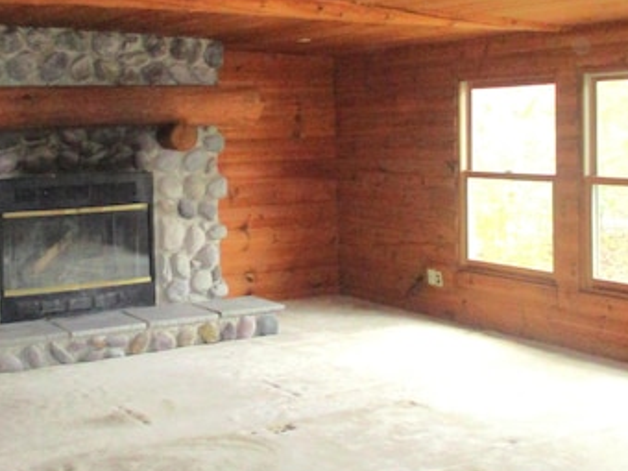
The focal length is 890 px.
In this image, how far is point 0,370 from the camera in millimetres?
5229

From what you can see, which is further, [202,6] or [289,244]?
[289,244]

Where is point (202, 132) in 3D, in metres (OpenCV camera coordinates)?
(-0.81, -0.75, 6.42)

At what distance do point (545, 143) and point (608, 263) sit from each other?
0.89 meters

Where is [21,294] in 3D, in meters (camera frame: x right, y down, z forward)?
(-1.91, 0.39, 5.74)

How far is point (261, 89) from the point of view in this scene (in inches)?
285

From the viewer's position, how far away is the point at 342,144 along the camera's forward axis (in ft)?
25.1

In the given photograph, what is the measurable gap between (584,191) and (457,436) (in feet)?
7.21

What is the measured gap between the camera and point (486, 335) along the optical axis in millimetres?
6374

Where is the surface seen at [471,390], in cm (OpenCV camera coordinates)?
(84, 83, 501)

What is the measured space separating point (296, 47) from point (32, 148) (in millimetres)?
2210

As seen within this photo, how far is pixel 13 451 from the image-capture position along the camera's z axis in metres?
4.00

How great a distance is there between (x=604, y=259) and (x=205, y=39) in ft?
9.99

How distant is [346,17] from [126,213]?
7.25ft

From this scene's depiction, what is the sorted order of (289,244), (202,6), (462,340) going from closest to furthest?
(202,6)
(462,340)
(289,244)

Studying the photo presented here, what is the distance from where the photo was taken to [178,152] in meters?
6.31

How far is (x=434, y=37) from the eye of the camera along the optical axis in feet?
20.6

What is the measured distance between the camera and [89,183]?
5.95 m

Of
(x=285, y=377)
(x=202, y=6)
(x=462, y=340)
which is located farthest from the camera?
(x=462, y=340)

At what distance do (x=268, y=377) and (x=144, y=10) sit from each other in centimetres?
220

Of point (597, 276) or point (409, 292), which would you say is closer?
point (597, 276)

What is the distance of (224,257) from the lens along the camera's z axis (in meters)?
7.17

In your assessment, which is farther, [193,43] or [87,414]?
[193,43]
